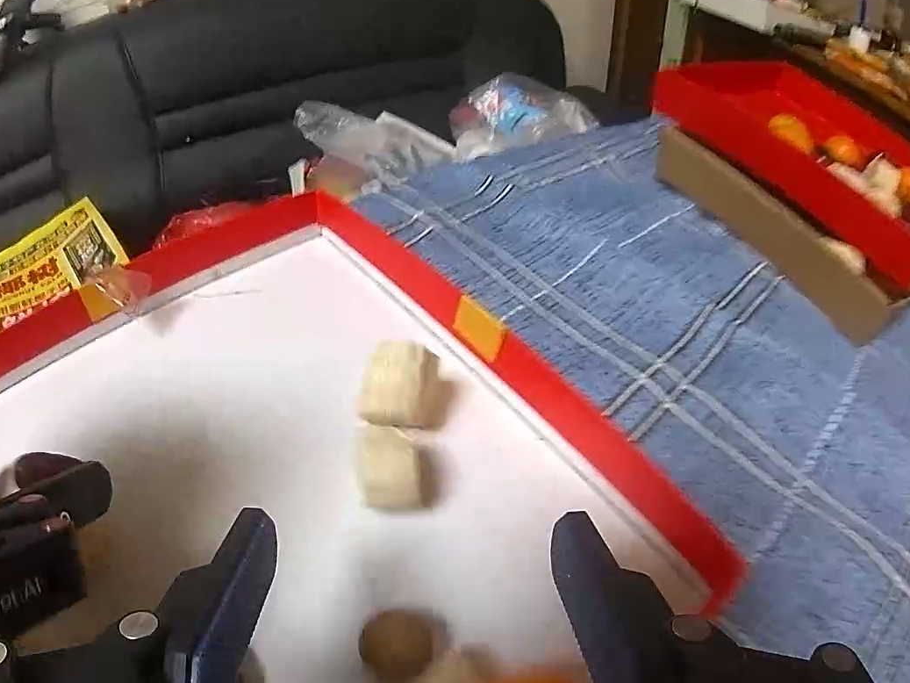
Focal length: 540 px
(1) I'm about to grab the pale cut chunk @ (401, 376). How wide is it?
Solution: 2.6 centimetres
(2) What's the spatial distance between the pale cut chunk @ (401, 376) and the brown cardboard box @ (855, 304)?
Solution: 26.9 centimetres
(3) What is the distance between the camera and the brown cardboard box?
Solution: 23.3 centimetres
